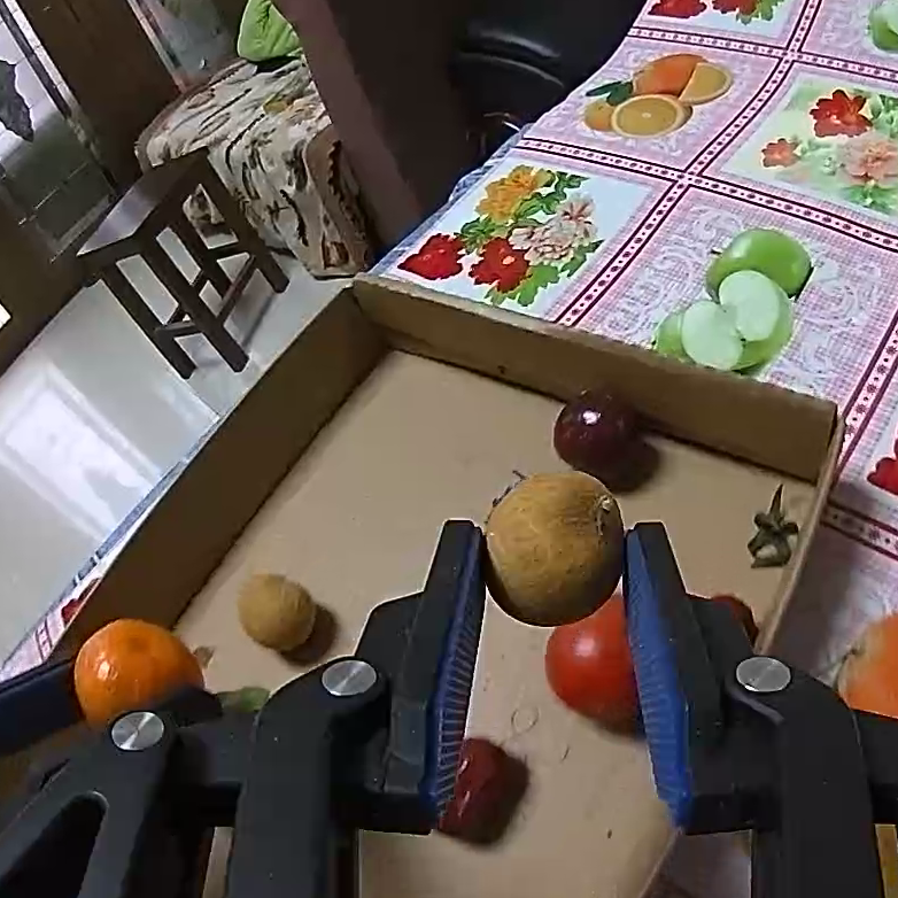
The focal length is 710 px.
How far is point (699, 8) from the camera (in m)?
0.404
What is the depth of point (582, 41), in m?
1.170
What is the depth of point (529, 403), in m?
0.264
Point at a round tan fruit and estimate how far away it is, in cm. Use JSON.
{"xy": [551, 532], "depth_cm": 11.4}
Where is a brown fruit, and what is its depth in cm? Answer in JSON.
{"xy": [277, 610], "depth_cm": 20.7}
